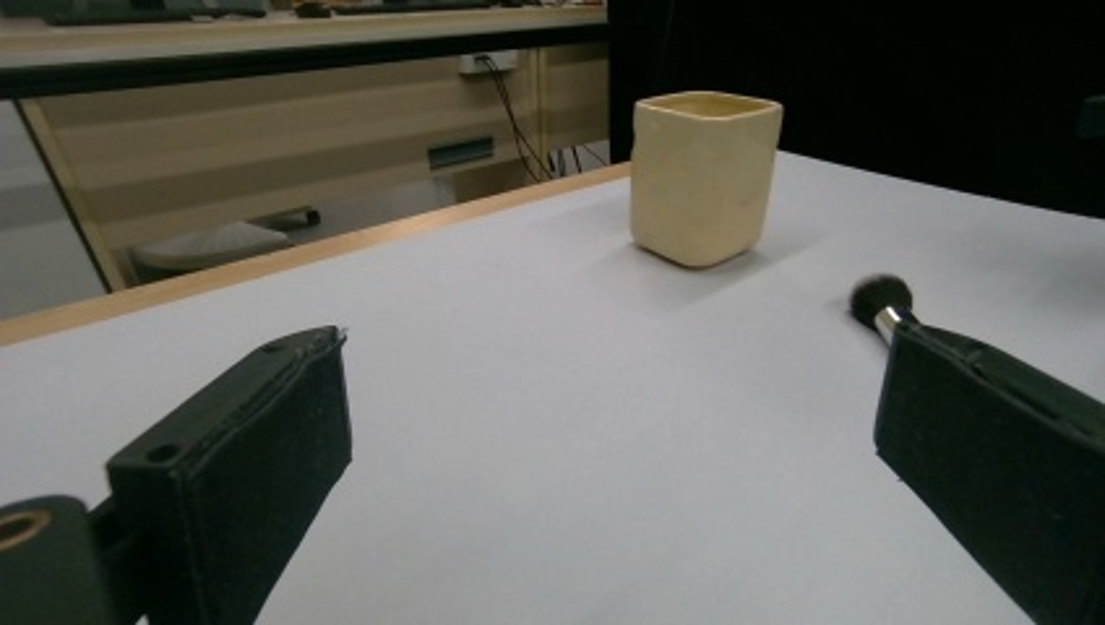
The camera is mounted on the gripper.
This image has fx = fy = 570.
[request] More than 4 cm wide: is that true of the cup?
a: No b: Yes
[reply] b
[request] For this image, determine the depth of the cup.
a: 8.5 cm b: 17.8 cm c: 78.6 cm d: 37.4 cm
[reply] d
